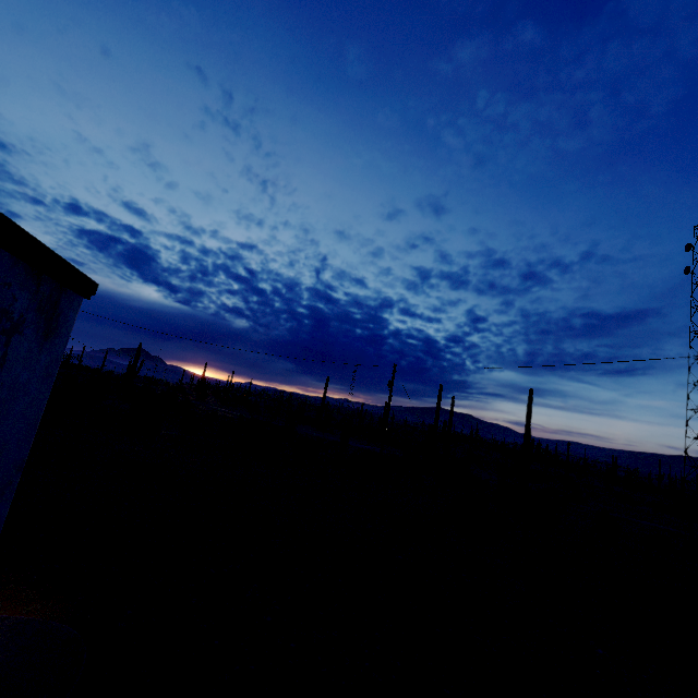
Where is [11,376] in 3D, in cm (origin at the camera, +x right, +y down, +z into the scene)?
(-377, 31, 390)

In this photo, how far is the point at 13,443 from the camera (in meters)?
4.20

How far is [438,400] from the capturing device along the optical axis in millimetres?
35969

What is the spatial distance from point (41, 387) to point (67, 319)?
93cm

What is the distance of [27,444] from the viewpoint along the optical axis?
14.7ft

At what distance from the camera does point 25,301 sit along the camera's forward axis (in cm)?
384

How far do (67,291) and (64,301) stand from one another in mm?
131

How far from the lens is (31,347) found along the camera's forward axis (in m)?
4.11

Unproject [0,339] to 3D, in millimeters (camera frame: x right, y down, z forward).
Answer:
(-3612, -96, 3617)

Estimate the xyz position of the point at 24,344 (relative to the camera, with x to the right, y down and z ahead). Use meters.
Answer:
(-3.70, -0.06, 3.98)

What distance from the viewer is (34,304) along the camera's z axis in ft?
13.1

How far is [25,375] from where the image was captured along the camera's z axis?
412 cm

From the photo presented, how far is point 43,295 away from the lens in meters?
4.10

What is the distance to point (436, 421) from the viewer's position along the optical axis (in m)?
35.5

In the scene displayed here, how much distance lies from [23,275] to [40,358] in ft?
3.74
